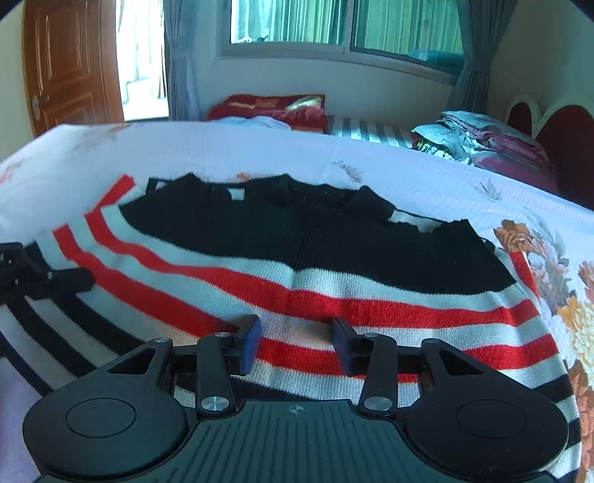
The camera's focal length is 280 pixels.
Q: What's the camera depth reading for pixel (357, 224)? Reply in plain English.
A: I'd estimate 243 millimetres.
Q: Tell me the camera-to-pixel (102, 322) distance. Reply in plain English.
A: Approximately 146 millimetres.
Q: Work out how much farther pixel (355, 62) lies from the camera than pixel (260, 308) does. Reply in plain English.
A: Pixel (355, 62) sits 1220 millimetres further back.
